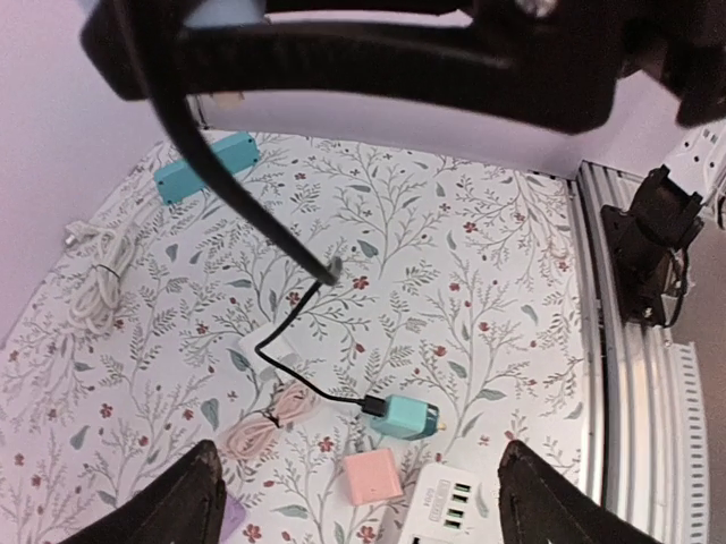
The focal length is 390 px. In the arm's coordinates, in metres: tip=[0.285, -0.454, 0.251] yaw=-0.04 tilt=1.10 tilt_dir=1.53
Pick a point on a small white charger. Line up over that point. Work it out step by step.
Small white charger: pixel (447, 503)
Spot straight below the gripper: (361, 508)
Gap right in the picture ≈ 0.067 m
Gap up in the picture ≈ 0.000 m
Picture right, in the arm's axes = (cos(yaw), sin(yaw)) = (cos(-0.04), sin(-0.04)) = (0.999, -0.040)
Picture up, in the arm's axes = (-sin(yaw), cos(yaw)) = (0.040, 0.999)
Move = gap right × picture right + gap up × picture up = 0.067 × (0.999, -0.040) + 0.000 × (0.040, 0.999) = (0.067, -0.003) m
Goal = tip + move = (0.285, -0.454) + (0.067, -0.003) = (0.352, -0.457) m
Distance to move = √(0.067² + (-0.003)²) = 0.067 m
Lined up before the move (within 0.02 m)? 0.067 ≥ 0.02, so no
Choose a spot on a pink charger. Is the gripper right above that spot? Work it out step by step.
Pink charger: pixel (371, 473)
Spot straight below the gripper: (361, 508)
Gap right in the picture ≈ 0.008 m
Gap up in the picture ≈ 0.028 m
Picture right, in the arm's axes = (cos(yaw), sin(yaw)) = (cos(-0.04), sin(-0.04)) = (0.999, -0.040)
Picture up, in the arm's axes = (-sin(yaw), cos(yaw)) = (0.040, 0.999)
Move = gap right × picture right + gap up × picture up = 0.008 × (0.999, -0.040) + 0.028 × (0.040, 0.999) = (0.009, 0.028) m
Goal = tip + move = (0.285, -0.454) + (0.009, 0.028) = (0.294, -0.426) m
Distance to move = √(0.009² + 0.028²) = 0.029 m
Lined up (within 0.02 m)? 0.029 ≥ 0.02, so no
